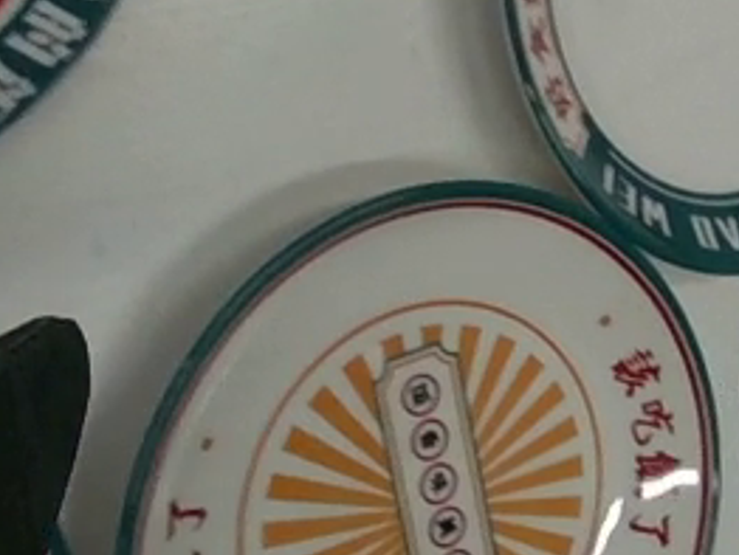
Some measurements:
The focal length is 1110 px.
lens-to-spot at (x=500, y=139) distance = 32.7cm
lens-to-spot at (x=119, y=190) distance = 27.7cm
lens-to-spot at (x=655, y=547) distance = 35.4cm
lens-to-spot at (x=359, y=71) distance = 30.3cm
